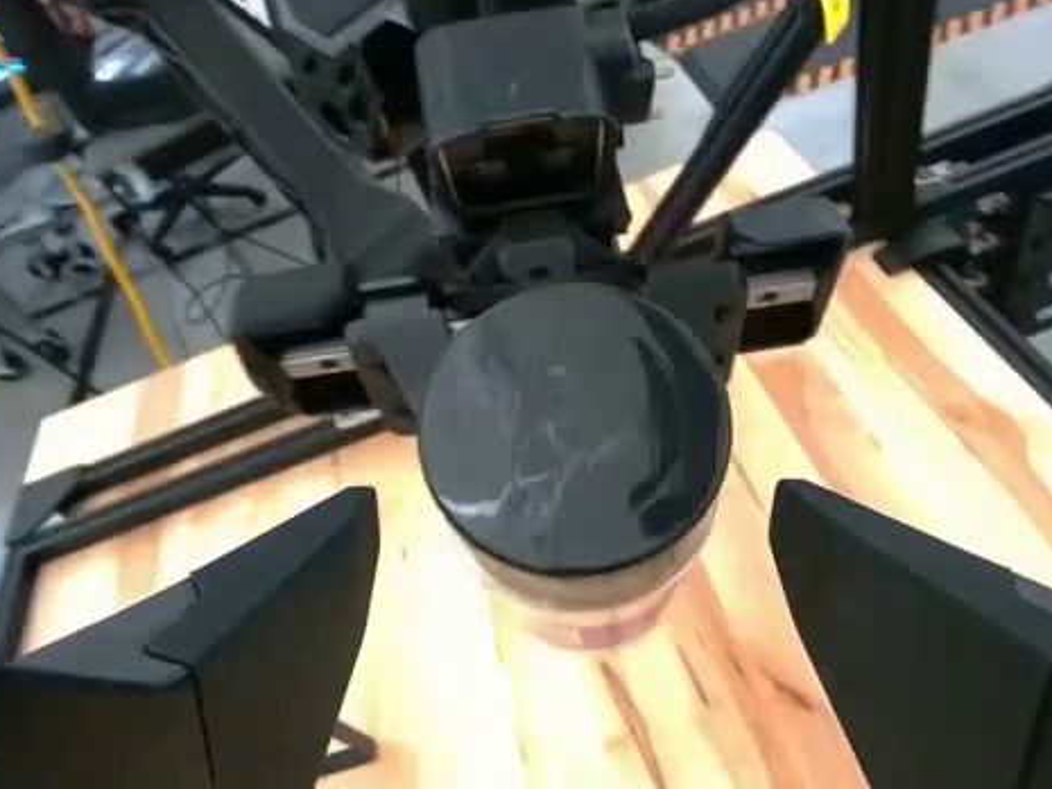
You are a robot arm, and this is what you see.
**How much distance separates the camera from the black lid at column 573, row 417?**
Around 0.11 m

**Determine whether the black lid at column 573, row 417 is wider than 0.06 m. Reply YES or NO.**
NO

